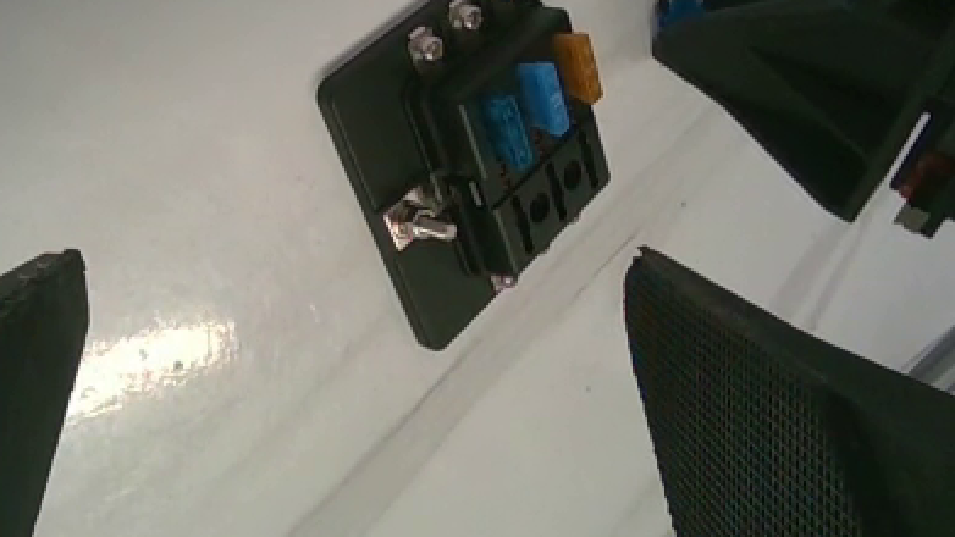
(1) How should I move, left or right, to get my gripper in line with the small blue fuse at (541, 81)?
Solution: right
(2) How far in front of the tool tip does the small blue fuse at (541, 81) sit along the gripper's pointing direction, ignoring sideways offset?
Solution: 3.1 inches
